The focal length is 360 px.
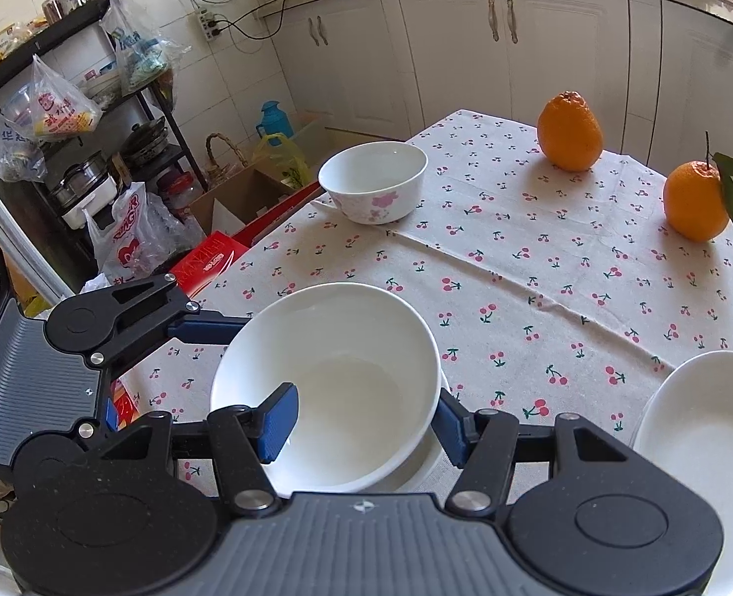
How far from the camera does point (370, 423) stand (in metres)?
0.17

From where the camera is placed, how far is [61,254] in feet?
3.30

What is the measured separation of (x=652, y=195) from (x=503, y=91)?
2.757 ft

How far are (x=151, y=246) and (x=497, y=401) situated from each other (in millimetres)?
1151

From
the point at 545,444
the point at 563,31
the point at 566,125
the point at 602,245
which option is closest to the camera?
the point at 545,444

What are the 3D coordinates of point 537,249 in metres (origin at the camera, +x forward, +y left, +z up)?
(0.303, -0.152, 0.043)

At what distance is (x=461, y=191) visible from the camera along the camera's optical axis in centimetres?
37.8

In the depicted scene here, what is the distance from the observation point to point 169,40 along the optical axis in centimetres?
85.6

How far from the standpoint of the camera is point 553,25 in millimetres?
685

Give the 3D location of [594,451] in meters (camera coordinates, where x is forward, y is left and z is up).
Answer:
(0.072, -0.056, -0.037)

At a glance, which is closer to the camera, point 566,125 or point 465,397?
point 465,397

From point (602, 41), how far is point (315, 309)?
3.315 ft

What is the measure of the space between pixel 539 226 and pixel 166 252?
1110 mm

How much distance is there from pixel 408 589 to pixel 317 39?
173.8cm

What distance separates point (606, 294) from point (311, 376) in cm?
23.9

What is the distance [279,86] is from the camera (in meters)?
1.65

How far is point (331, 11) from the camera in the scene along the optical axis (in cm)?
114.0

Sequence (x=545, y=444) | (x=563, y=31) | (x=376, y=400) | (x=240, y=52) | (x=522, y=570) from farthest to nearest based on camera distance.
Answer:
(x=240, y=52)
(x=563, y=31)
(x=376, y=400)
(x=545, y=444)
(x=522, y=570)

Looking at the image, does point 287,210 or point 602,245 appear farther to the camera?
point 287,210

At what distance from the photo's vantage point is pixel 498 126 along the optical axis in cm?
46.5

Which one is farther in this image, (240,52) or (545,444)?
(240,52)

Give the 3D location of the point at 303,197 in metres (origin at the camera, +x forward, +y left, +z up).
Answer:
(0.854, 0.150, 0.239)

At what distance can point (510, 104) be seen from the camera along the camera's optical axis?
983mm
